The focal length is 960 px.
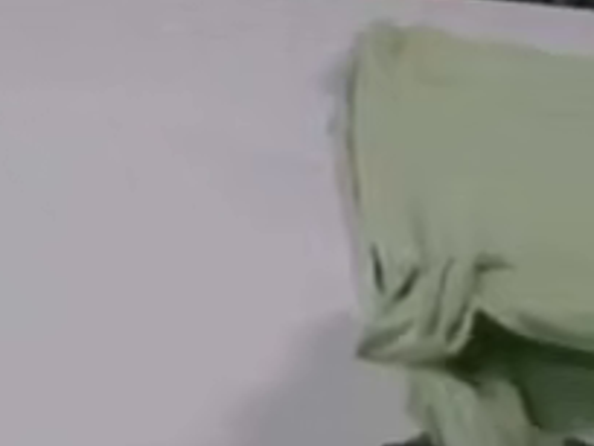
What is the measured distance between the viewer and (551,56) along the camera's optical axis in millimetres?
450

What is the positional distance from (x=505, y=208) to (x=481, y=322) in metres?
0.075

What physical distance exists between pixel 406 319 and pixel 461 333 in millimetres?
17

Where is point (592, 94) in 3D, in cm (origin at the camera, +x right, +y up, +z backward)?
(13.8, 6.0, -43.0)

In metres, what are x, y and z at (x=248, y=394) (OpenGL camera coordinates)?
(-0.012, -0.046, -0.261)

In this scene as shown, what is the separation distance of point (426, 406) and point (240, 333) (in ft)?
0.205

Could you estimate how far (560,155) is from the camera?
1.251ft

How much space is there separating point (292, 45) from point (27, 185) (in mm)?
165

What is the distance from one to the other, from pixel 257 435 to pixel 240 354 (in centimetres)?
3.2

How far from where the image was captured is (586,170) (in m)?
0.371

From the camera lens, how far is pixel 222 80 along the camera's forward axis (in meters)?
0.427

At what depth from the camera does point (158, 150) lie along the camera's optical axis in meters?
0.371

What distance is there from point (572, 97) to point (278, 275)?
192mm

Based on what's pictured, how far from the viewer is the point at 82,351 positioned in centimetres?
27.3

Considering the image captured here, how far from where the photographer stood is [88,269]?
306mm

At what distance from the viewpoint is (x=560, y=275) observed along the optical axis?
30.5 centimetres

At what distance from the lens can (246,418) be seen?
25.3 centimetres

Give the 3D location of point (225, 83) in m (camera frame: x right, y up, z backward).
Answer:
(-0.029, 0.060, -0.425)
